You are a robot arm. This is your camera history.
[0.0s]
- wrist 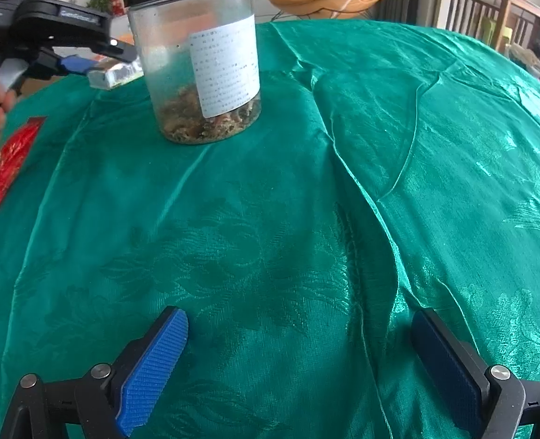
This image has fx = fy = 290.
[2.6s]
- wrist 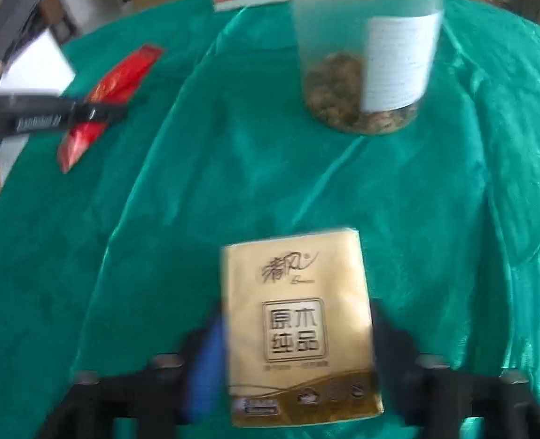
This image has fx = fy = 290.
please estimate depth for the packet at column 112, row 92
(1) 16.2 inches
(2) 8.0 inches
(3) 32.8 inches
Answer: (2)
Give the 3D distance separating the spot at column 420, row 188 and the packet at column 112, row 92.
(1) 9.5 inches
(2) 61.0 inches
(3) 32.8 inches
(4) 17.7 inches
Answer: (1)
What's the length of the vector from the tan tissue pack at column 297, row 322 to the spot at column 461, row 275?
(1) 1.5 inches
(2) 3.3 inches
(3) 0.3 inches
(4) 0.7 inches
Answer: (2)
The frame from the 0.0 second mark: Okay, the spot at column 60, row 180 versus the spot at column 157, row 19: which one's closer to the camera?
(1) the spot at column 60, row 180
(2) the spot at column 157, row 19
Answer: (2)
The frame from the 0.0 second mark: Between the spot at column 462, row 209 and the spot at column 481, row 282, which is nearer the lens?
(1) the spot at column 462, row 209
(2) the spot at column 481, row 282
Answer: (2)
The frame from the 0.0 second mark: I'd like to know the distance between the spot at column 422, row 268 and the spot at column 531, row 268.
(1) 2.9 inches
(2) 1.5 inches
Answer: (1)
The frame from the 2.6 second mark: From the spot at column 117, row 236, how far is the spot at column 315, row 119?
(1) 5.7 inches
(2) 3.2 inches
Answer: (1)
